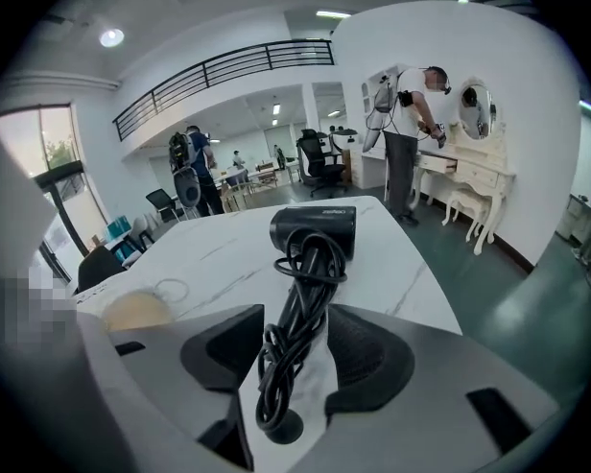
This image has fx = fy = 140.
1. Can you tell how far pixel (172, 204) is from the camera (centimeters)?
216.7 cm
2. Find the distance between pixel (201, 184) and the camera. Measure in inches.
57.6 in
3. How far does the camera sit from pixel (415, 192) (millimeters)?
1462 mm
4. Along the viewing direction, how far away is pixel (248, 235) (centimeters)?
31.1 cm
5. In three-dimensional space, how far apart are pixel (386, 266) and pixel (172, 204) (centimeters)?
316.8 cm
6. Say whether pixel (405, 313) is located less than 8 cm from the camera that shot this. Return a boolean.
False
